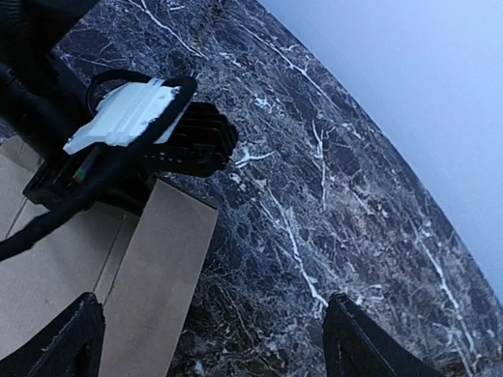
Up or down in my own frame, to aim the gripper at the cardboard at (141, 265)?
Move down.
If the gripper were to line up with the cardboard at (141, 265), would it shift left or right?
That's left.
